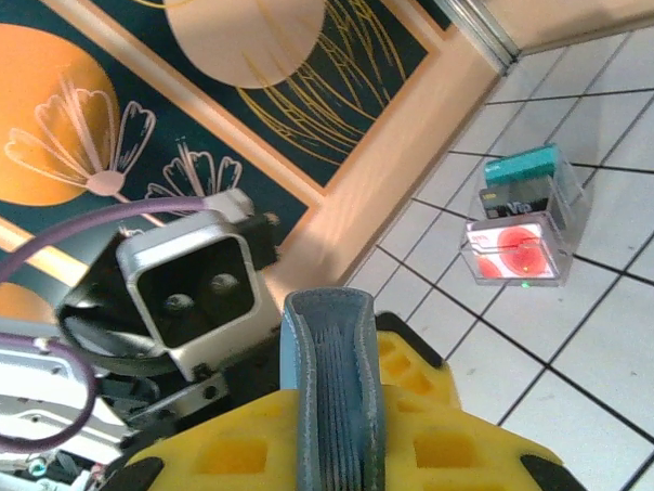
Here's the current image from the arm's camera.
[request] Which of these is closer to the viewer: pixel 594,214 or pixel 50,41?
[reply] pixel 594,214
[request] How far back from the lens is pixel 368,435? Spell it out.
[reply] seventy-three millimetres
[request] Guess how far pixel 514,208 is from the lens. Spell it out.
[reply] four hundred thirty millimetres
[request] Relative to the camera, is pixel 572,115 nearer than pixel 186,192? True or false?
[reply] true
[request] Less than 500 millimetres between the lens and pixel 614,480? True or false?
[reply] true
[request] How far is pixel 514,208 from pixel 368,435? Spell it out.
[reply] four hundred seven millimetres
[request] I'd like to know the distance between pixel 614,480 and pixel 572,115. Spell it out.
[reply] four hundred seventeen millimetres
